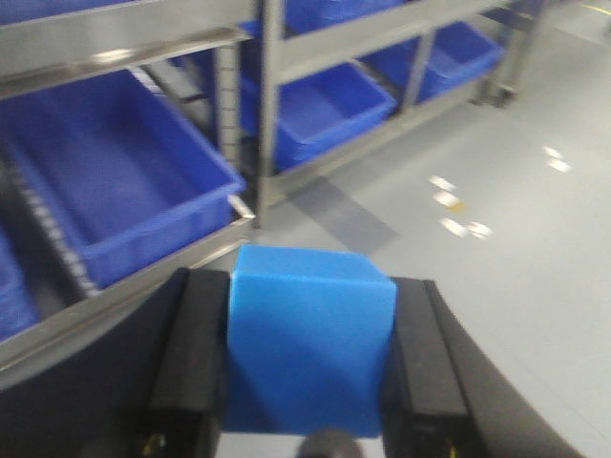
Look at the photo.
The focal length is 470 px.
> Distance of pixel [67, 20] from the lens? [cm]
68.5 centimeters
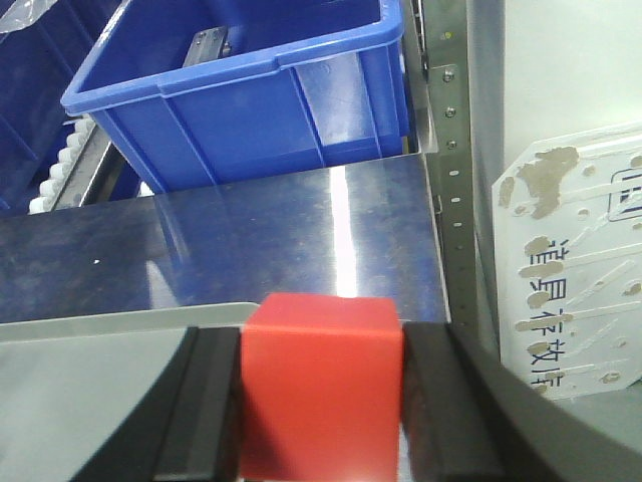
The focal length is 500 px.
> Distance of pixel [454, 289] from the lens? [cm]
86.6 centimeters
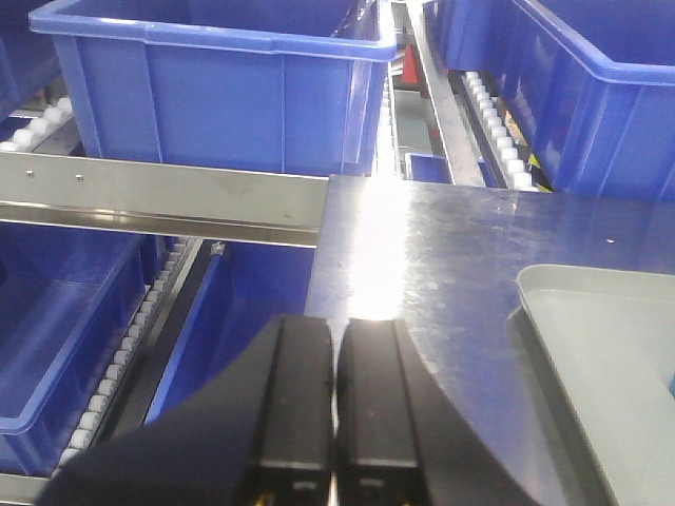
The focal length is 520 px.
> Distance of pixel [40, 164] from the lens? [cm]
58.0 centimeters
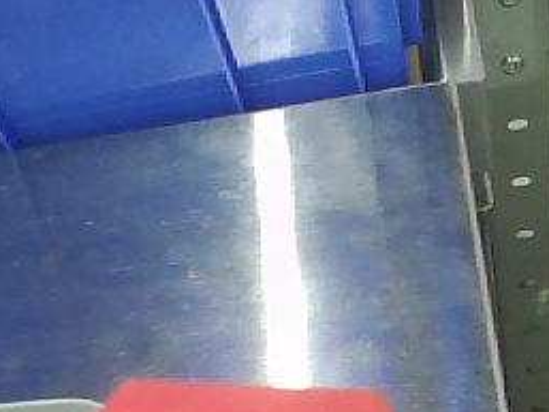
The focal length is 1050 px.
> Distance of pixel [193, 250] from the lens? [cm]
47.2 centimeters
